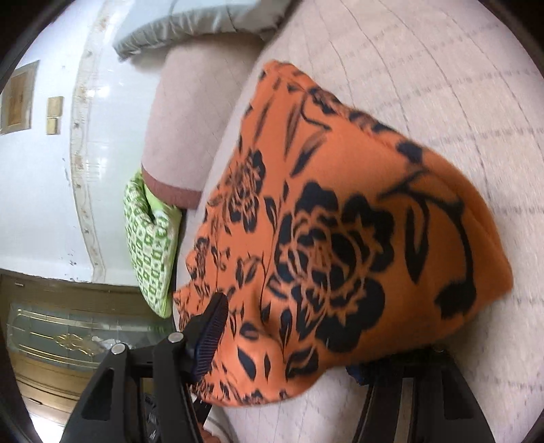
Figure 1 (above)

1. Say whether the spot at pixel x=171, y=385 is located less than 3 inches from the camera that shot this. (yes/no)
yes
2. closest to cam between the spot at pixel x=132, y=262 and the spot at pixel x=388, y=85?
the spot at pixel x=388, y=85
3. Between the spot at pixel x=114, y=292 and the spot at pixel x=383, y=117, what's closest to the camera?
the spot at pixel x=383, y=117
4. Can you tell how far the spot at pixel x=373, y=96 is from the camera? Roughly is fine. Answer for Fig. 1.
4 inches
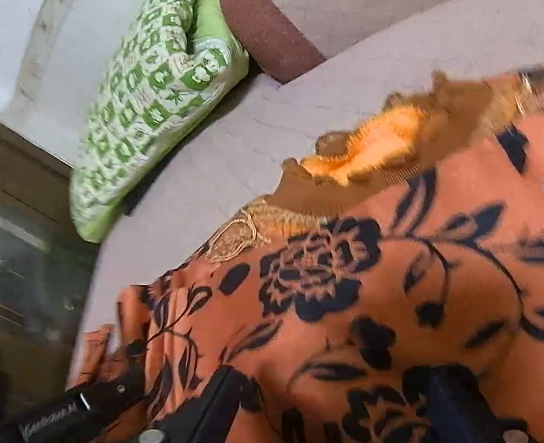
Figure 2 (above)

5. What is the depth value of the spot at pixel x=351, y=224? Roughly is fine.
7 inches
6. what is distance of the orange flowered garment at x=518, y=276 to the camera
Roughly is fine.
4 inches
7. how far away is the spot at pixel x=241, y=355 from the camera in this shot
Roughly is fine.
7 inches
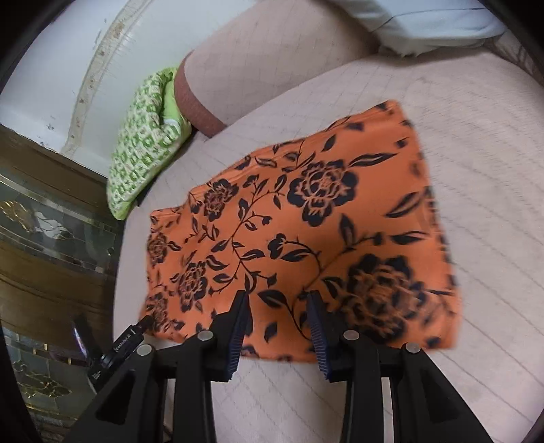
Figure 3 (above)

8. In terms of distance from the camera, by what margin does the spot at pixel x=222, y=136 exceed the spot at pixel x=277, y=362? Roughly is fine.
11 inches
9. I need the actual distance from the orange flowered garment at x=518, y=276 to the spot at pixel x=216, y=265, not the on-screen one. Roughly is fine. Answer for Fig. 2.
7 inches
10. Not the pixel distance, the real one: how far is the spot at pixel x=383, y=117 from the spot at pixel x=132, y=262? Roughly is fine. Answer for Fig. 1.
34 inches
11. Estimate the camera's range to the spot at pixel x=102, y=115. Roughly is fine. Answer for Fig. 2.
21 inches
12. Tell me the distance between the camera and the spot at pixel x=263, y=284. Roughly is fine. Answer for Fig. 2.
8 inches
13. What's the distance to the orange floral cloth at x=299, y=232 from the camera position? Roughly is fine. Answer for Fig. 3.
8 inches
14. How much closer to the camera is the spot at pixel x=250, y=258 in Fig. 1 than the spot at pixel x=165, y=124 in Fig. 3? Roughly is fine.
11 inches
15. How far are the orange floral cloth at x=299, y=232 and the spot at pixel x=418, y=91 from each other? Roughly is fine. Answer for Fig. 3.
10 inches
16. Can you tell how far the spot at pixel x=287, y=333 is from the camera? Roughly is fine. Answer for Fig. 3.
7 inches
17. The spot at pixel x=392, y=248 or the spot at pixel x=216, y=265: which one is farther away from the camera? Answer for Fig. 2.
the spot at pixel x=216, y=265
